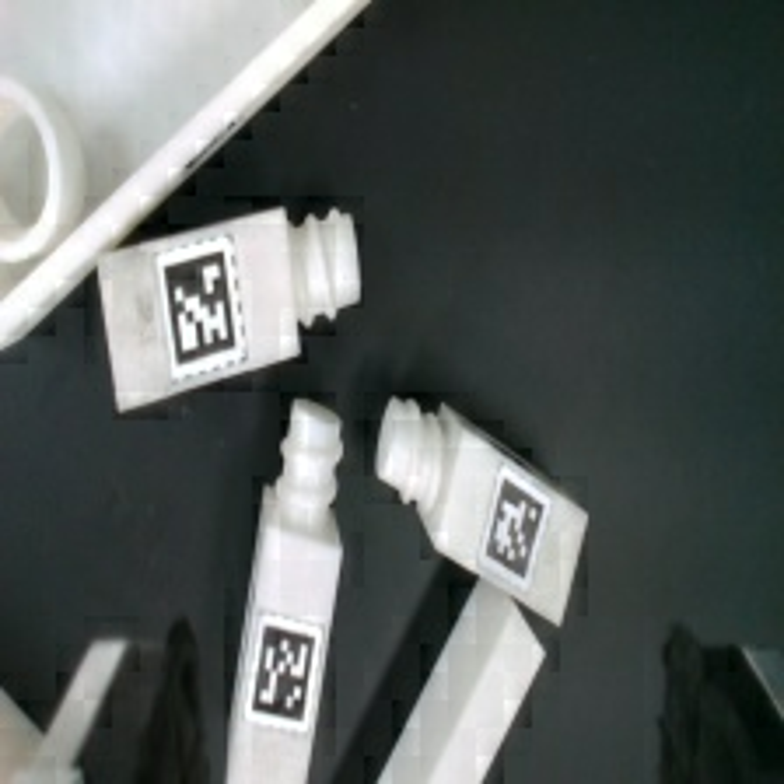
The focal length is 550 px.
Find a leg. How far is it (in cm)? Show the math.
Position in the image: (295, 614)
Edge pixels: (249, 589), (335, 601)
Size in pixels = √((335 − 249)² + (601 − 589)²) = 87 px
Physical size ≈ 3.3 cm
Distance = focal length × physical size ÷ size in pixels = 550 × 3.3 ÷ 87 = 20.9 cm
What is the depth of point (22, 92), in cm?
17.2
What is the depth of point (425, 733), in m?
0.247
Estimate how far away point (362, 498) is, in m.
0.245
